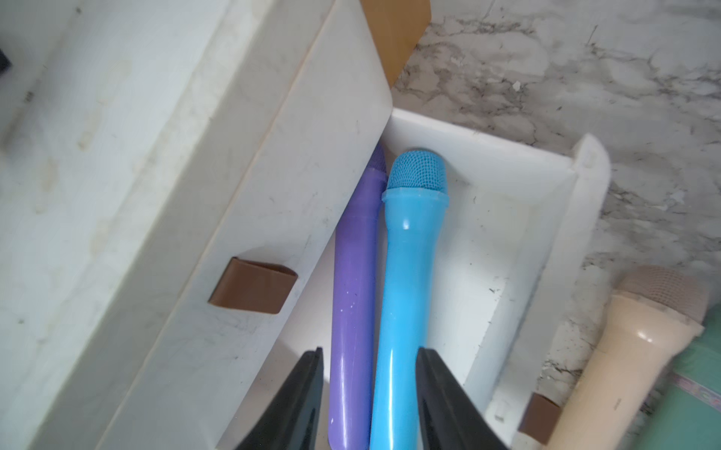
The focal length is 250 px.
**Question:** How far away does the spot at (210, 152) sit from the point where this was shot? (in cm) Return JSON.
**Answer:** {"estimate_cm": 8.2}

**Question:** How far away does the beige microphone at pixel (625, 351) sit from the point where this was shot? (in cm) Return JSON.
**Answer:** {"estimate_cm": 19.0}

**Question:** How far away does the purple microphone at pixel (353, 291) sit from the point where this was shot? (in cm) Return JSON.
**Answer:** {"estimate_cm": 18.9}

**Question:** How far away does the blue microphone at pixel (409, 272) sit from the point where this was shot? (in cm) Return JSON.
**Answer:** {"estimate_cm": 17.5}

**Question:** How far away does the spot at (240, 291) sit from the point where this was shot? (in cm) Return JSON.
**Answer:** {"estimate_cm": 11.2}

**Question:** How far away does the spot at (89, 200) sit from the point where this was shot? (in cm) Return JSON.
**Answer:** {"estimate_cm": 9.9}

